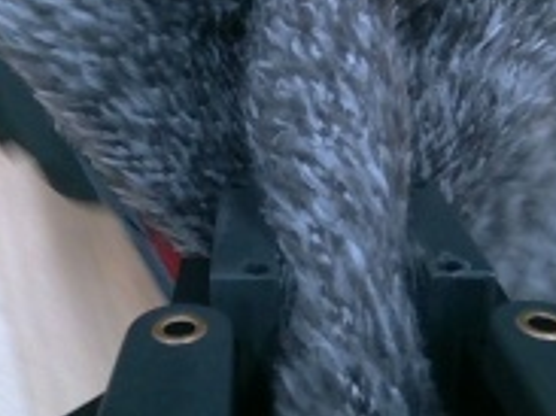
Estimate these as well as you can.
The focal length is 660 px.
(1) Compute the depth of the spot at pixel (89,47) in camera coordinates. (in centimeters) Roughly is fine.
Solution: 9 cm
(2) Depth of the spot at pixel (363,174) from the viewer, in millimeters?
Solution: 80 mm
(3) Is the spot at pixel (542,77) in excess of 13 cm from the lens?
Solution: no
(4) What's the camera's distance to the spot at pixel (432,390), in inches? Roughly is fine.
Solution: 3 in
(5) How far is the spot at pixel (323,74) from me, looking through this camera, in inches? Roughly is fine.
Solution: 3 in
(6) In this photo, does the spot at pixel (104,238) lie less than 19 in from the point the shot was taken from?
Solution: yes
